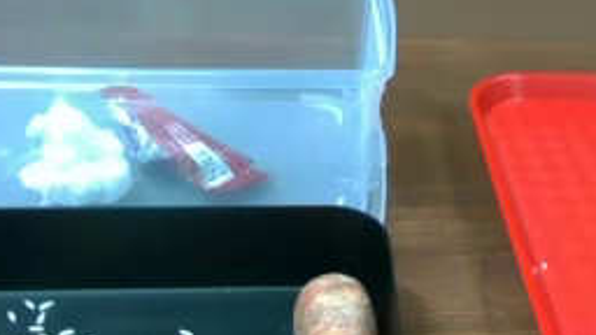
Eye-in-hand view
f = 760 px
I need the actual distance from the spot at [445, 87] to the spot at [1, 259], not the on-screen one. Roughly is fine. 308 mm.
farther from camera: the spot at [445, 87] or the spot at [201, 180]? The spot at [445, 87].
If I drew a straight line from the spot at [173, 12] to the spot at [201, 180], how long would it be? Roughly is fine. 172 mm.
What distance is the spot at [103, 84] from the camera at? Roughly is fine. 334 mm.
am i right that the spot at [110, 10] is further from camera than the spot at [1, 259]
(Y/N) Y.
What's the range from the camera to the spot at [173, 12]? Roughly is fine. 504 mm.
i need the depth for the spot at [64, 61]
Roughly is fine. 529 mm.
